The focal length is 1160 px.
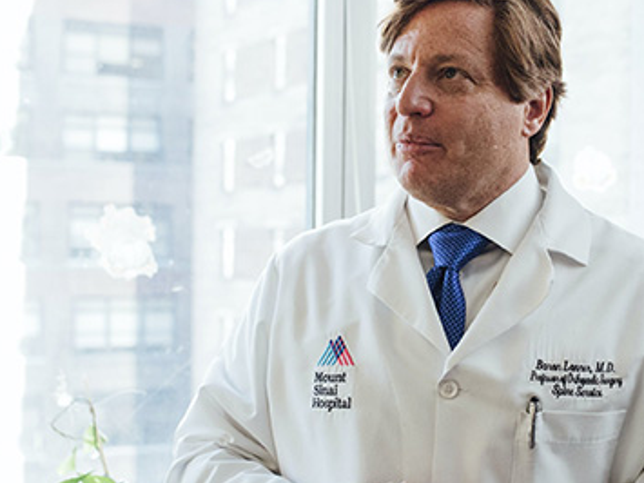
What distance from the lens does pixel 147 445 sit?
2240mm

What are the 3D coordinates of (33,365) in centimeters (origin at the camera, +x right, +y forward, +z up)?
(-51, 218, -22)

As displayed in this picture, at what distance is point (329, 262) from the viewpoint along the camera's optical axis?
64.1 inches

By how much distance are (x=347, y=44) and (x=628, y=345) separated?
108cm

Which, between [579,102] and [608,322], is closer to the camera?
[608,322]

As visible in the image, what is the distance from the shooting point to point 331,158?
7.66 feet

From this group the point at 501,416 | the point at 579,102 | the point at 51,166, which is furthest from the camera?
the point at 579,102

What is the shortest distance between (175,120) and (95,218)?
239mm

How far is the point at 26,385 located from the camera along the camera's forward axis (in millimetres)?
2175

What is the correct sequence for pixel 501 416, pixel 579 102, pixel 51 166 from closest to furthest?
pixel 501 416, pixel 51 166, pixel 579 102

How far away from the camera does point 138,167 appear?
2.23 m

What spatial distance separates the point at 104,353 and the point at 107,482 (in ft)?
1.56

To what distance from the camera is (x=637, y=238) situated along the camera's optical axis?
1.60 metres

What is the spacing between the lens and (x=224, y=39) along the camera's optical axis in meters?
2.30

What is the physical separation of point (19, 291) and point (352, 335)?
0.86m

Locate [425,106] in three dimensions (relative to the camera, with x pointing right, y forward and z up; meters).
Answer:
(0.14, 1.54, 0.18)

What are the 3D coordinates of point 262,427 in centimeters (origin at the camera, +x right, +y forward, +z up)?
(-8, 159, -25)

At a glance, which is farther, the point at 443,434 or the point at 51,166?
the point at 51,166

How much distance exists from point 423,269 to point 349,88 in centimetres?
85

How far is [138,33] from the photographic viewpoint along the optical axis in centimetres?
223

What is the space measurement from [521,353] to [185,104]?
1.04 metres

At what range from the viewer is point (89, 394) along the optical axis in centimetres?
220
